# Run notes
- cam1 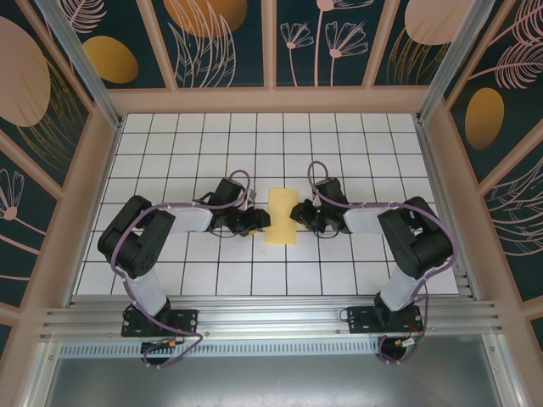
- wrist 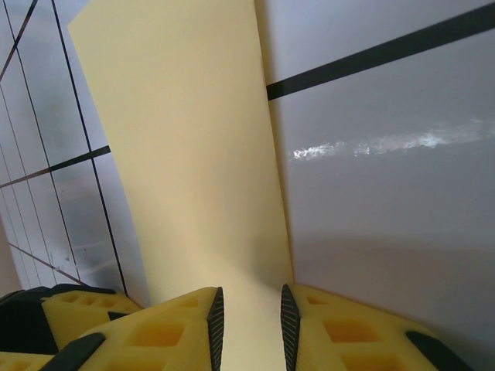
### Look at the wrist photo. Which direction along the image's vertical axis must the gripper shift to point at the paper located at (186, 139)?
up

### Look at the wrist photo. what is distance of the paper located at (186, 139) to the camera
roughly 11.2 cm

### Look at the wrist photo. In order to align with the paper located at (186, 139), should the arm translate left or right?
left

